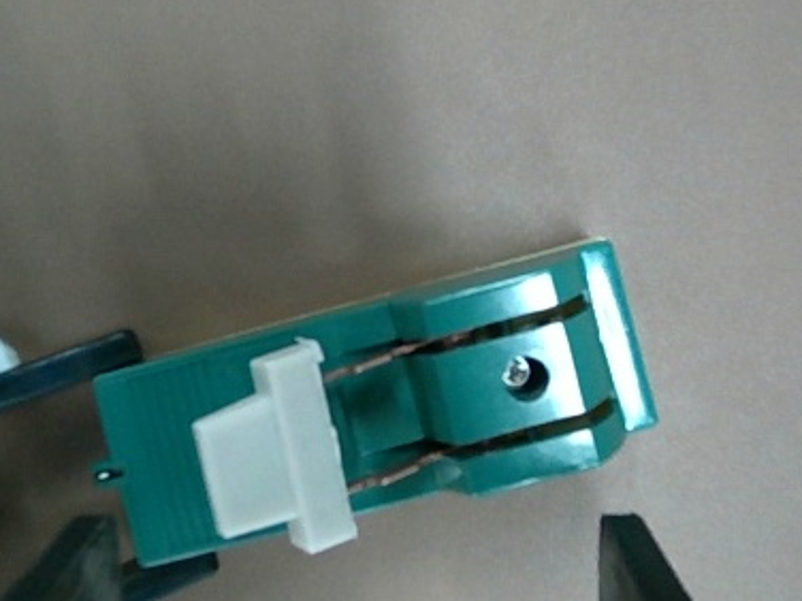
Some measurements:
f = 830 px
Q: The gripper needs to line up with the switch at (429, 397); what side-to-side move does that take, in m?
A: Right 0.014 metres.
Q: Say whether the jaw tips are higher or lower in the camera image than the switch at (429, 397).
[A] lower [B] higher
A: [A]
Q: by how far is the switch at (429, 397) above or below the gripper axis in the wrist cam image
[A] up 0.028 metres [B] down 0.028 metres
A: [A]
